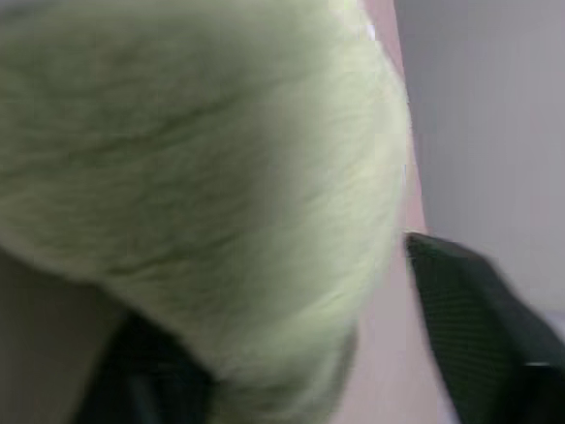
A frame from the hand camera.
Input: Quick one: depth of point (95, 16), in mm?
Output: 67 mm, roughly.
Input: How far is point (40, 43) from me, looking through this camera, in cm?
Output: 6.7 cm, roughly.
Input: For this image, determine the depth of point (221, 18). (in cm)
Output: 6.6 cm, roughly.
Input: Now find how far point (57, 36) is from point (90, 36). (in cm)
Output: Best guess: 0.6 cm.
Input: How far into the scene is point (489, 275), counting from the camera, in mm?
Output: I'd estimate 74 mm.
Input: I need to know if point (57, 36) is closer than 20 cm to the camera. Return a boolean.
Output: true
